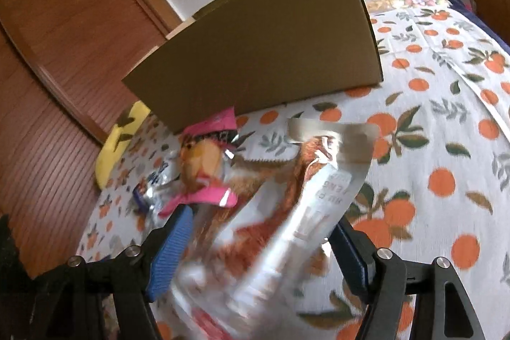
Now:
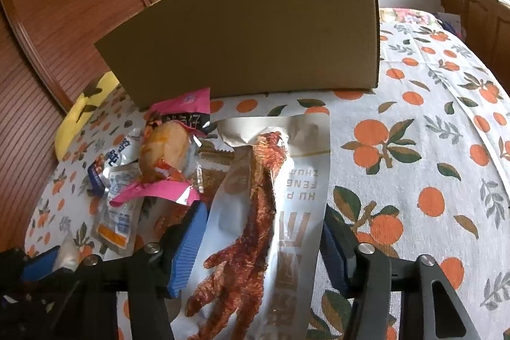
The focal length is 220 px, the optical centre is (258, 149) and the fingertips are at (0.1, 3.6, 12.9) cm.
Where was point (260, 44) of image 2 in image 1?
[269, 62]
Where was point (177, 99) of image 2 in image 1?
[206, 120]
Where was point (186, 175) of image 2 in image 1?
[224, 182]
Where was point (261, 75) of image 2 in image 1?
[275, 88]
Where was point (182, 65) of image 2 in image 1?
[205, 90]
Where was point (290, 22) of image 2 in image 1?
[290, 38]
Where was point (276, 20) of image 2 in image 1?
[277, 38]
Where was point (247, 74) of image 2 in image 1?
[263, 89]
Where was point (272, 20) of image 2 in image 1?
[274, 39]
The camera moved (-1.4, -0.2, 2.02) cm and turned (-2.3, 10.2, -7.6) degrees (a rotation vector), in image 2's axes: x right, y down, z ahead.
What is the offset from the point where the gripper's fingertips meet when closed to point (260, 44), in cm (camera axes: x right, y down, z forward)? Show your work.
In image 1: (269, 62)
Lens distortion: too large to triangulate
Depth ~ 17.0 cm
Right of the camera ~ 0.1 cm
Down from the camera ~ -8.8 cm
From the fingertips = (right, down, depth) - fingertips = (0.1, -8.8, 17.0) - (0.1, 3.6, 12.9) = (0.0, -12.4, 4.1) cm
Between the fingers? no
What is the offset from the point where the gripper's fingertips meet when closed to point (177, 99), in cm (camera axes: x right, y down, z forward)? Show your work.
In image 1: (206, 120)
Lens distortion: too large to triangulate
Depth ~ 18.3 cm
Right of the camera ~ -7.3 cm
Down from the camera ~ -4.5 cm
From the fingertips = (right, down, depth) - fingertips = (-7.3, -4.5, 18.3) - (0.1, 3.6, 12.9) = (-7.4, -8.1, 5.4) cm
Between the fingers? no
